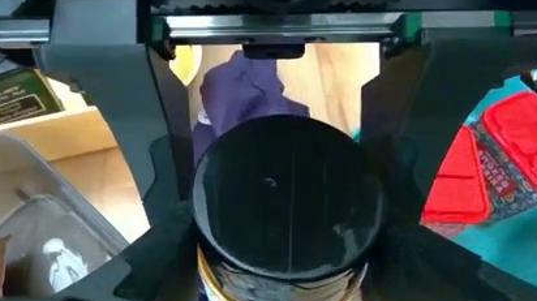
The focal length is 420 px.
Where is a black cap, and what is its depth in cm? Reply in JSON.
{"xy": [287, 190], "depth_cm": 9.4}
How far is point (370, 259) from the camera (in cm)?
9.2
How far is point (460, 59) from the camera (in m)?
0.097
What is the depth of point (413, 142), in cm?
10.9
